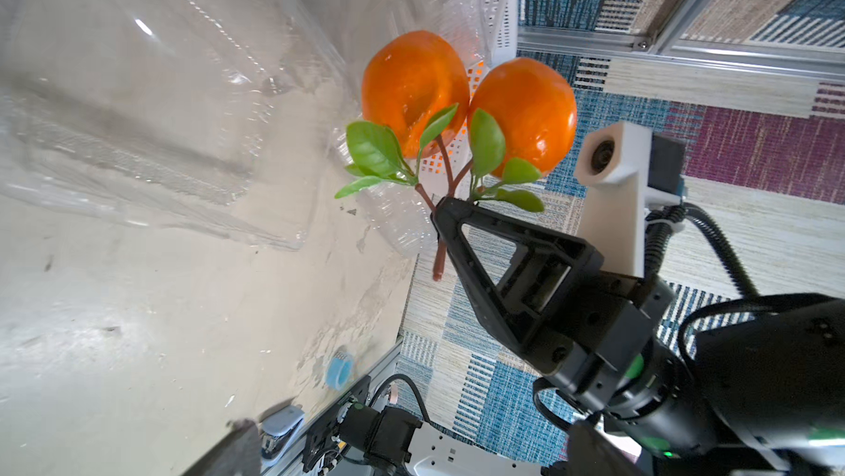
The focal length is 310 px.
Prompt: How far into the scene is the fruit near (413, 78), counting from the camera?
[a] 67 millimetres [b] 172 millimetres [c] 276 millimetres [d] 107 millimetres
Response: [b] 172 millimetres

Prompt: Up or down in the image to point at the fruit near (413, 78)?
[a] up [b] down
Response: [a] up

